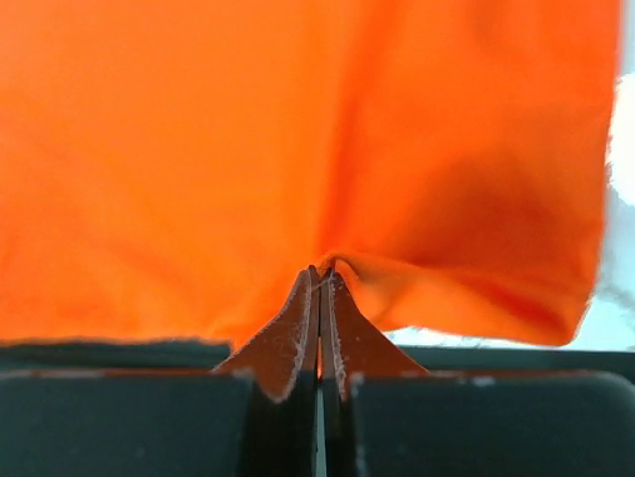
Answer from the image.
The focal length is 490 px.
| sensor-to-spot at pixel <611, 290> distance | 188 millimetres |
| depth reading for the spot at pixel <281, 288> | 252 millimetres |
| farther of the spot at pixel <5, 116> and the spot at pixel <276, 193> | The spot at pixel <5, 116> |
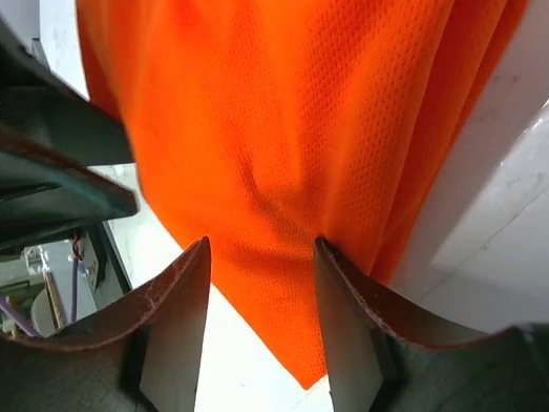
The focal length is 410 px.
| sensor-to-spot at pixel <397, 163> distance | 110 millimetres |
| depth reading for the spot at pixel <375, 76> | 101 millimetres |
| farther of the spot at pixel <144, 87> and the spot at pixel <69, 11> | The spot at pixel <69, 11> |
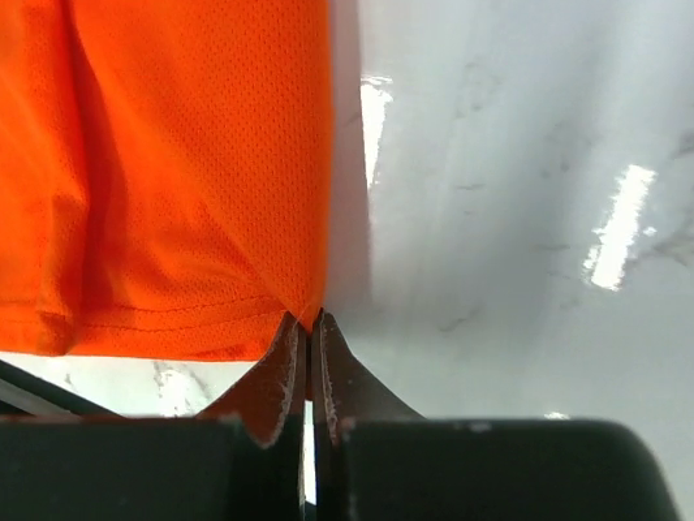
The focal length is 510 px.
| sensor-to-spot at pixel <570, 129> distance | 119 millimetres |
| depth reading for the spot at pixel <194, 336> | 152 millimetres |
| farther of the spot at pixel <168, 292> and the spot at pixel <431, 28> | The spot at pixel <168, 292> |
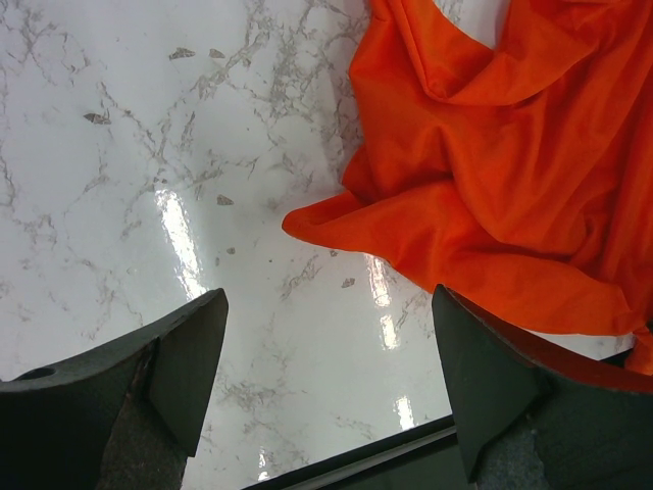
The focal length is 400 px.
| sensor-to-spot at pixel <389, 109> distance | 239 millimetres |
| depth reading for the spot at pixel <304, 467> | 315 millimetres |
